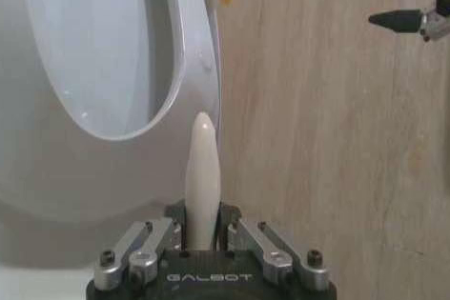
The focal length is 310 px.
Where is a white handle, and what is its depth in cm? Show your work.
Location: (202, 176)
Opposite edges: (186, 181), (220, 181)
Apparent size = 220 − 186 = 34 px
True size ≈ 2.1 cm
Depth = focal length × true size ÷ apparent size = 310 × 2.1 ÷ 34 = 19.1 cm
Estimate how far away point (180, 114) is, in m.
0.381
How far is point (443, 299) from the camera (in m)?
0.494
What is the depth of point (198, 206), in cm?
17.9
